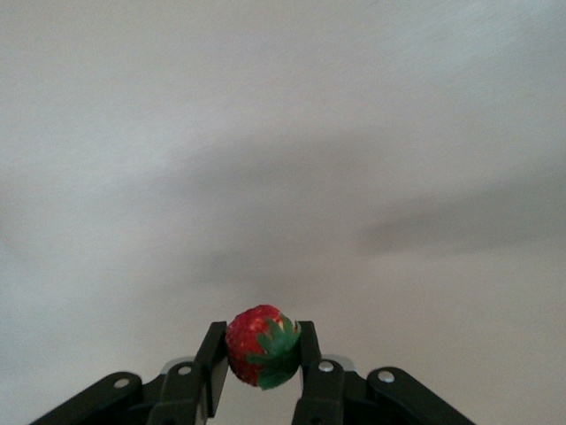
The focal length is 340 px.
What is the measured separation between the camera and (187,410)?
0.291 ft

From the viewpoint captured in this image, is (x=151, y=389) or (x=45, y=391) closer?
(x=151, y=389)

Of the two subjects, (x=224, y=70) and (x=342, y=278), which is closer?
(x=224, y=70)

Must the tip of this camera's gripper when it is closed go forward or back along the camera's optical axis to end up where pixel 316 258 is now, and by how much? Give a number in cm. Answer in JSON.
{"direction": "forward", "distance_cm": 9.5}

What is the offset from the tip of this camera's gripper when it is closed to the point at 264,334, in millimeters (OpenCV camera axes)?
(3, -12, -28)

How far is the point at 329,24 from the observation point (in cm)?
20.6

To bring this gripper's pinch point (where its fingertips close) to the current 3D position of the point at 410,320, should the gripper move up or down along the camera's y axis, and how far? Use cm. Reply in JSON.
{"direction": "down", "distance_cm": 2.1}

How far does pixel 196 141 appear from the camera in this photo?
251mm

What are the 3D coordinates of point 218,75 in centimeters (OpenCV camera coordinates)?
(-4.5, -9.4, 23.1)

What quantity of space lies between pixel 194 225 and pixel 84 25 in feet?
0.54

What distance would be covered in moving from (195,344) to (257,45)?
0.26m

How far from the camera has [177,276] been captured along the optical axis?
0.30 m

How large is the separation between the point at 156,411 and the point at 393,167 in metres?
0.19

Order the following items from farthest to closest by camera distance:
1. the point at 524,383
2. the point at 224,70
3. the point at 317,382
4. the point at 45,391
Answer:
the point at 45,391 > the point at 524,383 > the point at 224,70 > the point at 317,382

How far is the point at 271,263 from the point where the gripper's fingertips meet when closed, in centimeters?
10.8

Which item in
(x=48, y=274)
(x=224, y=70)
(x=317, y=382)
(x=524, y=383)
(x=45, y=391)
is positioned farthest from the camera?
(x=45, y=391)

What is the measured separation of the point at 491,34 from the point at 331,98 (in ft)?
0.31

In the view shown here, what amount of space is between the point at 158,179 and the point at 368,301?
18.8 cm

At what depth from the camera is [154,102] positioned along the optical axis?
0.25 metres

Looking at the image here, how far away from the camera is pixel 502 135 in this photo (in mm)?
204

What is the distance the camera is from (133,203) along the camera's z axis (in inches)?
11.14

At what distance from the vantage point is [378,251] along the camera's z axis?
245mm

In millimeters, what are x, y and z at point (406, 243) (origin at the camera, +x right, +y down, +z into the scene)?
(84, 20, 238)

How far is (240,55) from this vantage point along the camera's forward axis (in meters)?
0.22

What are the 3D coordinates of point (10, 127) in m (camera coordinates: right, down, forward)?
(-0.233, -0.073, 0.287)

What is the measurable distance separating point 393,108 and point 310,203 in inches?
3.28

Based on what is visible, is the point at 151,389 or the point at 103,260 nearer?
the point at 151,389
